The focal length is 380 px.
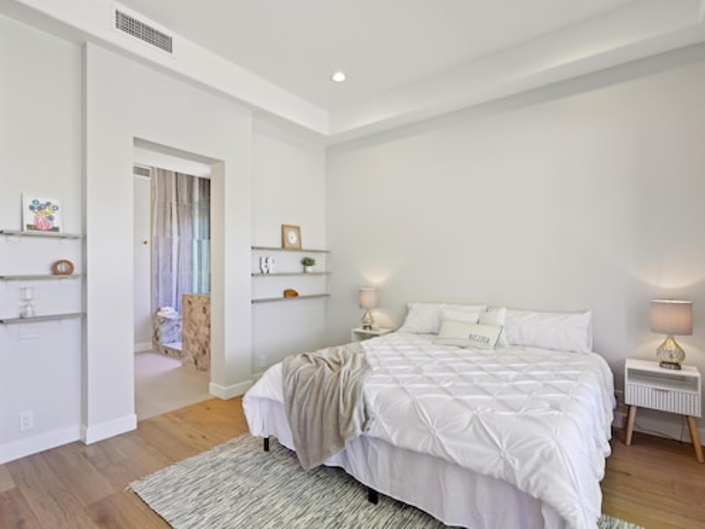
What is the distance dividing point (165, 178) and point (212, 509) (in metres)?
5.35

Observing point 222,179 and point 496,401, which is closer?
point 496,401

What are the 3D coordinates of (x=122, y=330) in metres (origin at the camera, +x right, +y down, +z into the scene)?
(-1.87, 0.54, 2.95)

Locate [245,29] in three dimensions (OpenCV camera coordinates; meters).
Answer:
(-0.88, -1.90, 3.07)

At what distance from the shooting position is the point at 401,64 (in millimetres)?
3716

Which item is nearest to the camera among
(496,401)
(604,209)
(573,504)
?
(573,504)

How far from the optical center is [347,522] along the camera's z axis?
1.96 m

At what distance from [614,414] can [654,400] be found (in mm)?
484

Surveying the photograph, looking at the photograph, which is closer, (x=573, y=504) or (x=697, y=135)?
(x=573, y=504)

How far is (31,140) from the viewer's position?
8.37 feet

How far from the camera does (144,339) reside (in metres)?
5.86

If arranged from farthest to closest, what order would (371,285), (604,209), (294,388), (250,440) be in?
(371,285) > (604,209) > (250,440) > (294,388)

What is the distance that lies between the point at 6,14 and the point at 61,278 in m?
1.79

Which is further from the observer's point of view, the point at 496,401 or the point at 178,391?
the point at 178,391

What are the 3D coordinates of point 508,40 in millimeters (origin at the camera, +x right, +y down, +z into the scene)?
(1301, -1890, 3386)

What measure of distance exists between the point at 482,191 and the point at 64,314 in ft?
12.6

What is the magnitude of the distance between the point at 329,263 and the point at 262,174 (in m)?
1.48

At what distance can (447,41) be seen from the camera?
3376 millimetres

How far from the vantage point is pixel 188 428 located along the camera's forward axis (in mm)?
3032

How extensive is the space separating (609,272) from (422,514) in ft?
8.25

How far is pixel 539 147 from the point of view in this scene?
3.68 metres

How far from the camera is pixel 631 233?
3.26m

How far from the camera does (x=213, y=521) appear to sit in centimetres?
192
